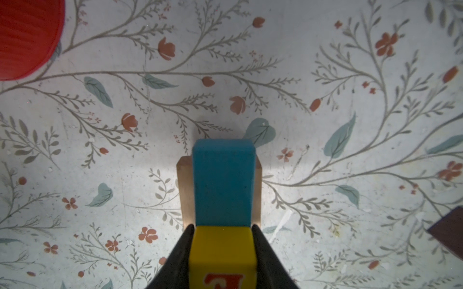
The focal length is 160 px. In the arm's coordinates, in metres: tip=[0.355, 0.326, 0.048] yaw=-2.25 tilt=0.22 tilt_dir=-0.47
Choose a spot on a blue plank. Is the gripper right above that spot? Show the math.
Blue plank: at (222, 182)
Where the gripper would land: (221, 234)
Gap right in the image ~ 0.002 m
Gap up in the image ~ 0.036 m
Image right, in the arm's axes = (cos(yaw), sin(yaw)) = (cos(-2.25), sin(-2.25)) = (-0.628, -0.778)
Image up, in the arm's axes = (-sin(yaw), cos(yaw)) = (0.778, -0.628)
Move = gap right * image right + gap up * image up = 0.002 * (-0.628, -0.778) + 0.036 * (0.778, -0.628) = (0.027, -0.024) m
New position = tip + move = (0.355, 0.326) + (0.027, -0.024) = (0.382, 0.302) m
Length of the move = sqrt(0.027**2 + (-0.024)**2) = 0.036 m
Lined up (within 0.02 m)? 0.036 >= 0.02, so no
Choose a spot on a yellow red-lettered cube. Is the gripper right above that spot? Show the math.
Yellow red-lettered cube: at (221, 247)
Where the gripper would land: (221, 234)
Gap right in the image ~ 0.001 m
Gap up in the image ~ 0.011 m, ignoring height (the point only appears below the landing spot because of the viewpoint)
Image right, in the arm's axes = (cos(yaw), sin(yaw)) = (cos(-2.25), sin(-2.25)) = (-0.628, -0.778)
Image up, in the arm's axes = (-sin(yaw), cos(yaw)) = (0.778, -0.628)
Move = gap right * image right + gap up * image up = 0.001 * (-0.628, -0.778) + 0.011 * (0.778, -0.628) = (0.008, -0.008) m
New position = tip + move = (0.355, 0.326) + (0.008, -0.008) = (0.363, 0.318) m
Length of the move = sqrt(0.008**2 + (-0.008)**2) = 0.011 m
Lined up (within 0.02 m)? 0.011 < 0.02, so yes
